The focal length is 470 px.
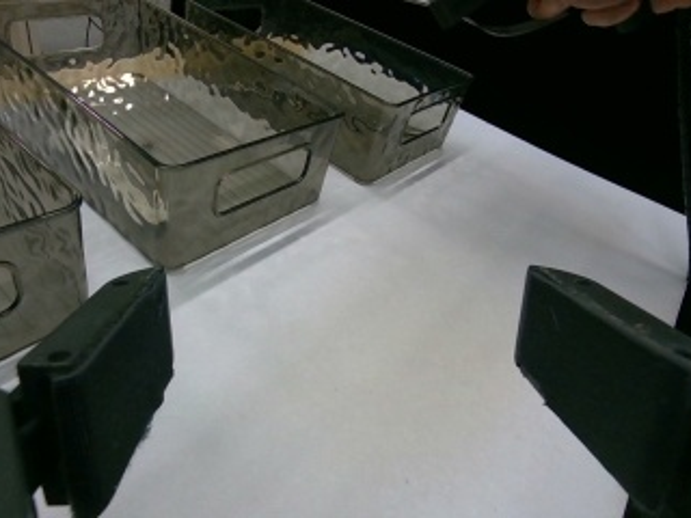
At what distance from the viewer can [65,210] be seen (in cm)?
19.0

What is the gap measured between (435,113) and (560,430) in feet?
0.943

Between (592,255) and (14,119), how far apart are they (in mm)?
485

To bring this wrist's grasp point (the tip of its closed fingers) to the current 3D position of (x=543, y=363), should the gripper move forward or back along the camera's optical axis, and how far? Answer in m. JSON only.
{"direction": "back", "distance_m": 0.018}

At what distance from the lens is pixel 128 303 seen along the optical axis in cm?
7.9

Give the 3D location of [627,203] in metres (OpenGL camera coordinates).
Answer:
(0.306, 0.060, -0.533)

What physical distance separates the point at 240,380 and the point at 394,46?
406 mm

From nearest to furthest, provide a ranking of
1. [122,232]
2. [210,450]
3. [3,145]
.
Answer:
[210,450]
[3,145]
[122,232]

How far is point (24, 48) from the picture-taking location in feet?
1.208

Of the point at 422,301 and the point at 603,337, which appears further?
the point at 422,301

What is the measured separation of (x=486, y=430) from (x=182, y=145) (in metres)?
0.312

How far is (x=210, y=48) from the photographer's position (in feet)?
1.276

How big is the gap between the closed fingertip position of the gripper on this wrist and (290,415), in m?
0.143

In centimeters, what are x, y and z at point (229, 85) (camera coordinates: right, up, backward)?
(-9.9, 14.8, -39.3)

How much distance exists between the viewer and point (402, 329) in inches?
11.82

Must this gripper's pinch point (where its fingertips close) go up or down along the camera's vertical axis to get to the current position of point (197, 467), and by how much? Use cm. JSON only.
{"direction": "down", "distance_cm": 8.5}

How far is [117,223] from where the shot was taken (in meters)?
0.287

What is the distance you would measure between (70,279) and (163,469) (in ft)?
0.323

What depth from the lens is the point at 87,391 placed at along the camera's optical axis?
2.42 inches

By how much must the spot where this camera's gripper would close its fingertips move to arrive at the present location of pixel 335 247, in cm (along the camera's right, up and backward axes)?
(-0.8, 1.6, -22.9)

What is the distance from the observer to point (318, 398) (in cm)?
24.6

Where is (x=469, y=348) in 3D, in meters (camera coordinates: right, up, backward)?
(0.078, -0.057, -0.303)

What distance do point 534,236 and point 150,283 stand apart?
39.8 centimetres

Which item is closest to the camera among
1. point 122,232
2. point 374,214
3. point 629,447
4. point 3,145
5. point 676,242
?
point 629,447

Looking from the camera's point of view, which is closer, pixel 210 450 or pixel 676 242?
pixel 210 450

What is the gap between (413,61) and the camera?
0.498 m
